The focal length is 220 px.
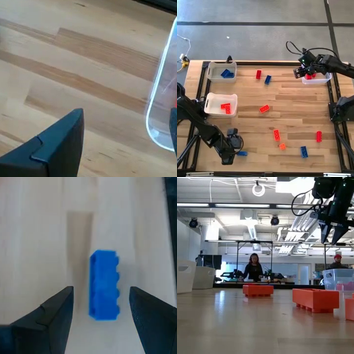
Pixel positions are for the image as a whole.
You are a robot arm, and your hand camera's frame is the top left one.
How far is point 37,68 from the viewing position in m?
0.301

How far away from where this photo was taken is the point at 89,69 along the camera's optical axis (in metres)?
0.293

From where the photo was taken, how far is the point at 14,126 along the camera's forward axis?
29.7cm

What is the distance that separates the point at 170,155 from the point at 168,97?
74mm

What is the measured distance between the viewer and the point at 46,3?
12.13 inches

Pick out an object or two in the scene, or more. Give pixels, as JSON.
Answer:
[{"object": "clear bin", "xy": [171, 93]}]

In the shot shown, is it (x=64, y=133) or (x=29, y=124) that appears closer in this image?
(x=64, y=133)

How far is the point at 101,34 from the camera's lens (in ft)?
0.969

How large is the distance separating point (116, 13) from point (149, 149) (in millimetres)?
188

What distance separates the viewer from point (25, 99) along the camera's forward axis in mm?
299

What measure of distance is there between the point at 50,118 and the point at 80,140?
0.203 metres

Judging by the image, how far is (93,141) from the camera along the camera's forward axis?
0.284 metres

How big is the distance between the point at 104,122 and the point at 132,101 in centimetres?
4.6

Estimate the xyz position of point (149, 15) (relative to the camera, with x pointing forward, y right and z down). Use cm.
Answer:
(28.9, 8.4, -10.1)

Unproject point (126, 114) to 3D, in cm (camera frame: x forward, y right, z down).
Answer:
(28.2, 5.0, 3.4)

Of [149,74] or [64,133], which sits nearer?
[64,133]

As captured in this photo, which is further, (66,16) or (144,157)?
(66,16)

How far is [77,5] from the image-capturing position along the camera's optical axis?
0.993 ft
